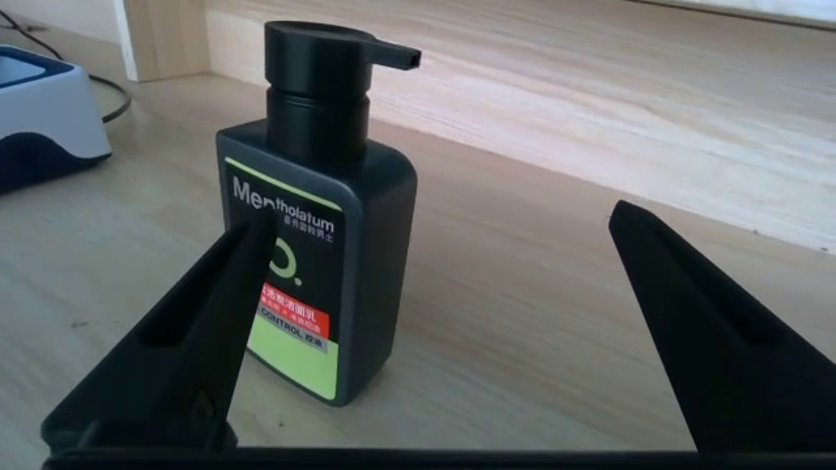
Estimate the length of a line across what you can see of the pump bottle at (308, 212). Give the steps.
True size ≈ 6.8 cm
Opposite edges: (224, 210), (412, 216)
Size in the image = √((412 − 224)² + (216 − 210)²) = 188 px
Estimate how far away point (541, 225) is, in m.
0.340
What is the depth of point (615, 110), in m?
0.388
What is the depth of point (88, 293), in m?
0.215
